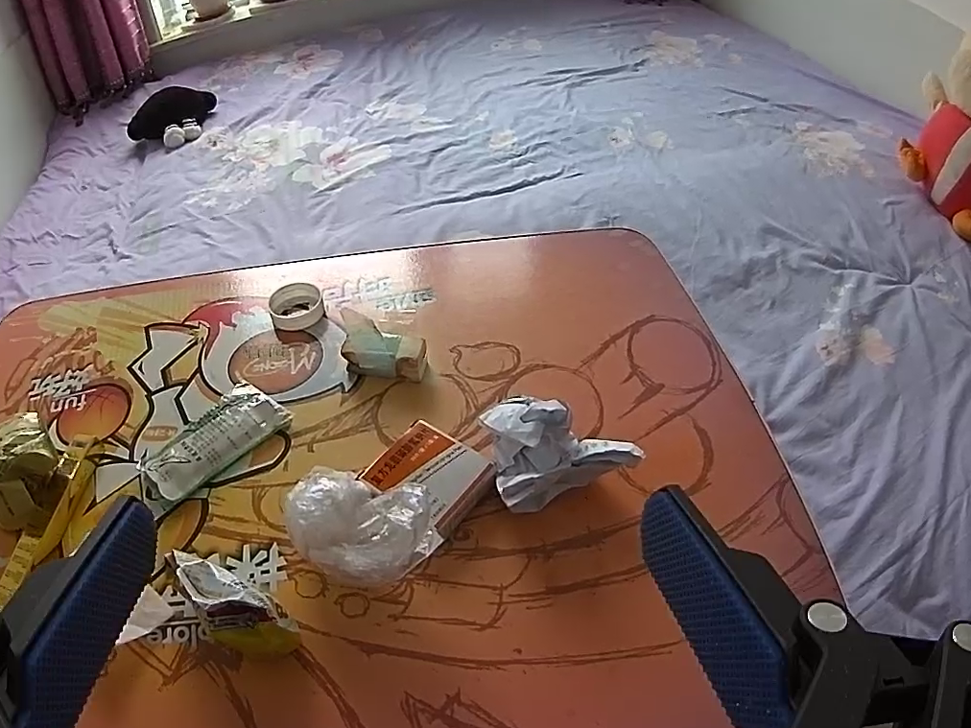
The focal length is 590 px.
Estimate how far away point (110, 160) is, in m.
1.253
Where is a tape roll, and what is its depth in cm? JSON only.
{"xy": [295, 306], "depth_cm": 41.2}
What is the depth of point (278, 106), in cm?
132.7
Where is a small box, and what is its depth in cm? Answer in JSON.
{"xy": [428, 457], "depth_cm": 29.0}
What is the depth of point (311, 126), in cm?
123.0
